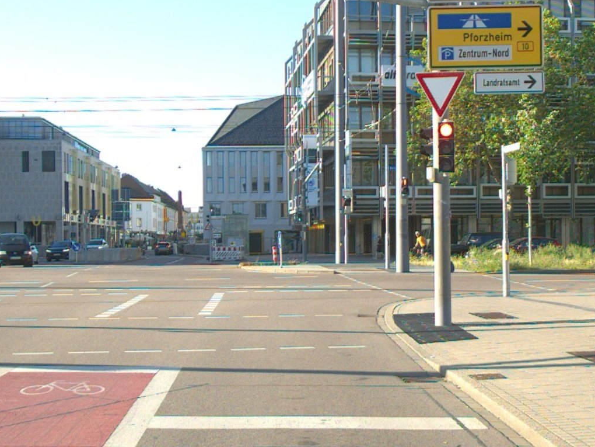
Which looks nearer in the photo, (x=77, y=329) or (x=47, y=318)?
(x=77, y=329)

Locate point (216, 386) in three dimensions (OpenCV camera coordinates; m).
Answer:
(-0.83, 1.58, 9.59)

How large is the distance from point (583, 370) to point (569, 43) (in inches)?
2181

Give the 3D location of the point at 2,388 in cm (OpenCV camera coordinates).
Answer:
(-288, 154, 923)

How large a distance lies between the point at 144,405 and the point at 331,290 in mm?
17682

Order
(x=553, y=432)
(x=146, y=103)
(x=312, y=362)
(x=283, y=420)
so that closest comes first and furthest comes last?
(x=553, y=432), (x=283, y=420), (x=312, y=362), (x=146, y=103)

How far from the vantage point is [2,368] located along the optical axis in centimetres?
1068

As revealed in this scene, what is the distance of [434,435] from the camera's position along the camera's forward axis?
23.8 ft

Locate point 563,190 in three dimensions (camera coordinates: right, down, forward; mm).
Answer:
(20686, -2438, 73101)

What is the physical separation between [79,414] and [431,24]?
988 cm

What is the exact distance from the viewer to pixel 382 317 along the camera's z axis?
17.7 metres

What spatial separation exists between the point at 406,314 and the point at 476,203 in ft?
179

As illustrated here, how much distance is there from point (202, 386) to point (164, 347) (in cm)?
330

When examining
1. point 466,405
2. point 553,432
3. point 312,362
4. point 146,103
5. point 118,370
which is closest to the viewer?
point 553,432

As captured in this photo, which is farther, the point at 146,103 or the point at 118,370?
the point at 146,103

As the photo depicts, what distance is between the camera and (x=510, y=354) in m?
11.7

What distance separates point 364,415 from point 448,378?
92.8 inches

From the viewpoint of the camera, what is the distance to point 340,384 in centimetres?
968

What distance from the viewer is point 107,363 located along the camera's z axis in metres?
11.2

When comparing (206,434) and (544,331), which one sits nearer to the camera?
(206,434)

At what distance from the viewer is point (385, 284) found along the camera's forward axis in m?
28.1

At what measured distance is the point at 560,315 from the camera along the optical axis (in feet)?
55.7

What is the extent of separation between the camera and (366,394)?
9124mm
